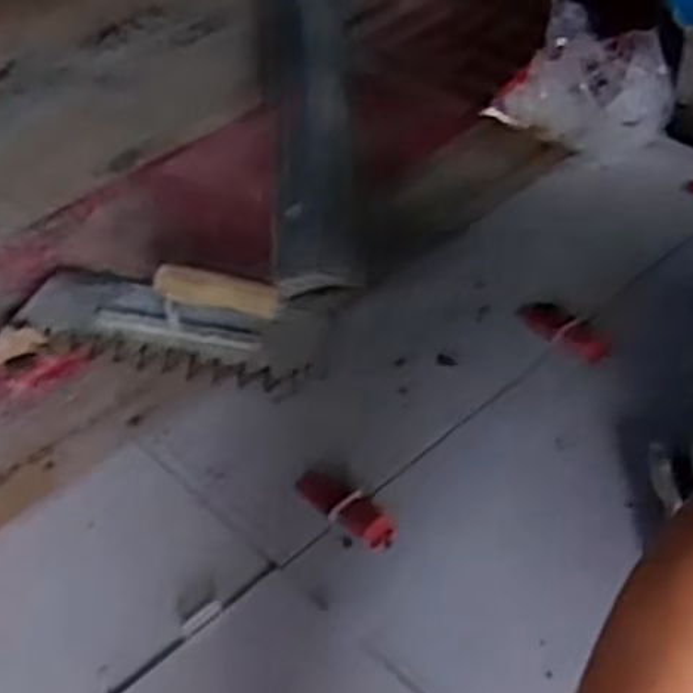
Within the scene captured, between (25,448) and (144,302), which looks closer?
(25,448)

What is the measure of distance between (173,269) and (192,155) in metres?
0.289

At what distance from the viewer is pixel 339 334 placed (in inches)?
36.38

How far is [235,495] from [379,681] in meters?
0.196

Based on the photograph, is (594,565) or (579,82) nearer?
(594,565)

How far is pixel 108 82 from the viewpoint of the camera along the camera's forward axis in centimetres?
127.0

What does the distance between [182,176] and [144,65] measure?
9.47 inches

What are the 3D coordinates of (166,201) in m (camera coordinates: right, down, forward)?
(-0.179, -0.146, 1.084)

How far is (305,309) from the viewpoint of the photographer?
0.936 m

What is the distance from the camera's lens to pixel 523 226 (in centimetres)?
95.2

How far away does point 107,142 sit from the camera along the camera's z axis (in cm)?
116.4

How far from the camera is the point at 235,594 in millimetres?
731

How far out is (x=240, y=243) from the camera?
1069 mm

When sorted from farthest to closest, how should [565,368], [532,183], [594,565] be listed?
1. [532,183]
2. [565,368]
3. [594,565]

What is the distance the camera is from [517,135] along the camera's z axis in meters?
1.080

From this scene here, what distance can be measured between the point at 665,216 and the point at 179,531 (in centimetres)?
52.5

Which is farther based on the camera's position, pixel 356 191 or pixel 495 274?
pixel 356 191

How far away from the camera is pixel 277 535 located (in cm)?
77.4

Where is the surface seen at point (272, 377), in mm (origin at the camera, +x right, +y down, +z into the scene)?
(-60, 26, 885)

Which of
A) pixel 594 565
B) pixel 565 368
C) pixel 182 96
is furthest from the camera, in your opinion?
pixel 182 96

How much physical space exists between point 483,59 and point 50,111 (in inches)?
19.32

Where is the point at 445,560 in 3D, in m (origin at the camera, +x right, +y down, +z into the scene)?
(0.070, 0.151, 0.737)

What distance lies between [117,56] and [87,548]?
72.8cm
